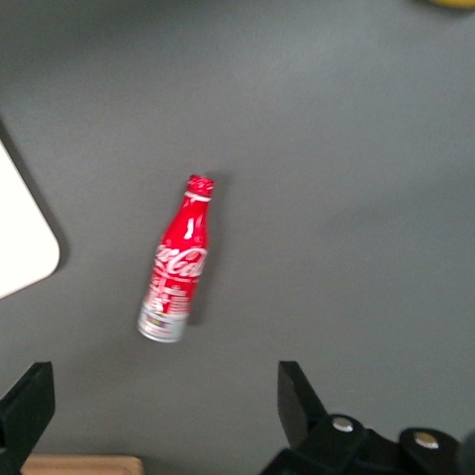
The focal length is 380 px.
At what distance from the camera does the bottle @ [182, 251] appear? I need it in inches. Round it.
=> 16 in
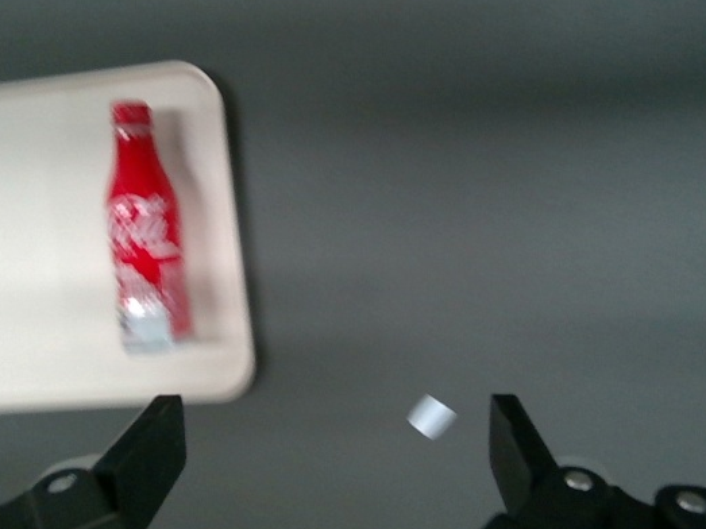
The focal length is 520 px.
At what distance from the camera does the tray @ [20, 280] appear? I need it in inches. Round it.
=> 17 in
